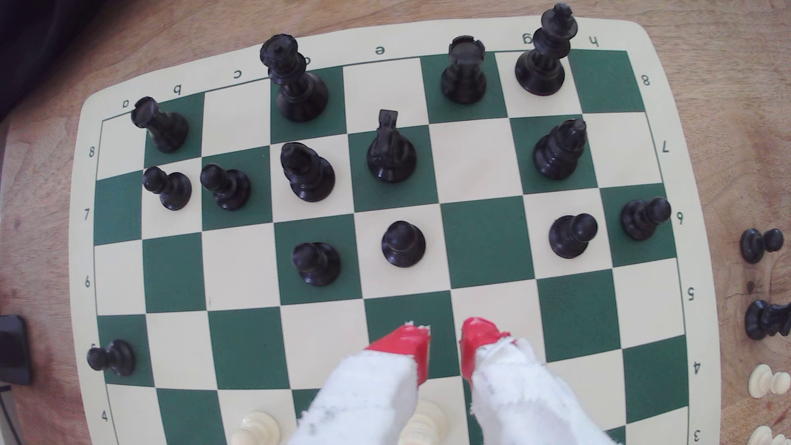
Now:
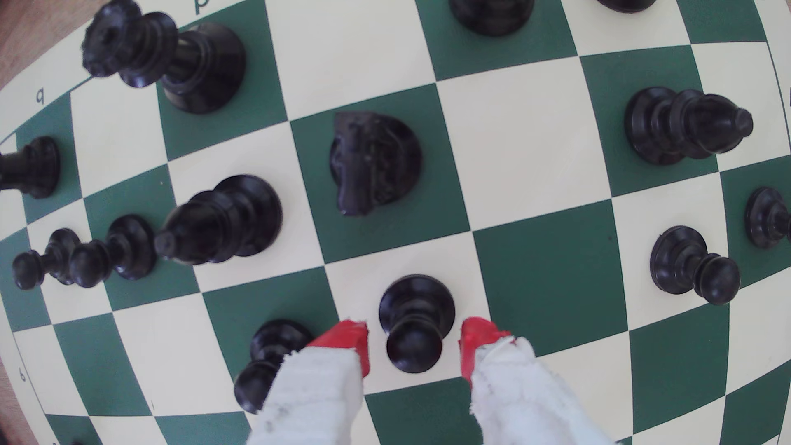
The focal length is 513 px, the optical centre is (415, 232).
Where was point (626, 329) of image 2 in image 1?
[533, 277]
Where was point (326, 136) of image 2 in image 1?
[367, 144]
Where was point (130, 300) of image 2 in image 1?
[219, 224]
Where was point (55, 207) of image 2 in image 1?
[176, 159]
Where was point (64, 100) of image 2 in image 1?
[199, 96]
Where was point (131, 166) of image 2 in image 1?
[243, 144]
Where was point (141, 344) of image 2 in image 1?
[216, 255]
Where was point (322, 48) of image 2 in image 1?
[372, 99]
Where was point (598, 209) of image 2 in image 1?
[514, 200]
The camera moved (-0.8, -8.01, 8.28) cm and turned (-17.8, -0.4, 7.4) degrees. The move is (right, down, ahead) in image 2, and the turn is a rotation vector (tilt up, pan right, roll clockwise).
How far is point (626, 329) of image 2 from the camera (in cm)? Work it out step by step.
Match in image 1: (533, 277)
Lens distortion: too large to triangulate
Depth ≈ 12.6 cm
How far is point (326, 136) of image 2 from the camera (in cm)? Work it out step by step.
Match in image 1: (367, 144)
Lens distortion: small
Without the rotation = (367, 144) rotated by (17.8, 0.4, -7.4) degrees = (342, -27)
Parallax in y = -27 - 136 = -163 px
Pixels from centre = -27 - 232 = -259 px
Depth = (focal length * move down - pixels from centre * move ahead) / parallax = (513 * (-8.01) - (-259) * 8.28) / (-163) = (-4109.13 - (-2144.52)) / (-163) = -1964.61 / (-163) = 12.1 cm
